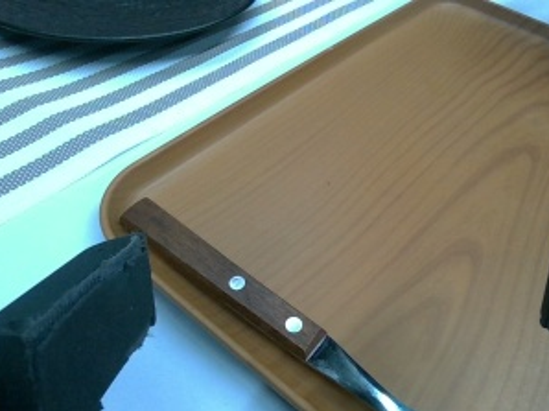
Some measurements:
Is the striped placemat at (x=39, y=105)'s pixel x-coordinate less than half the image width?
Yes
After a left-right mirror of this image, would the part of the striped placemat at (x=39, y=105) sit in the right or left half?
Right
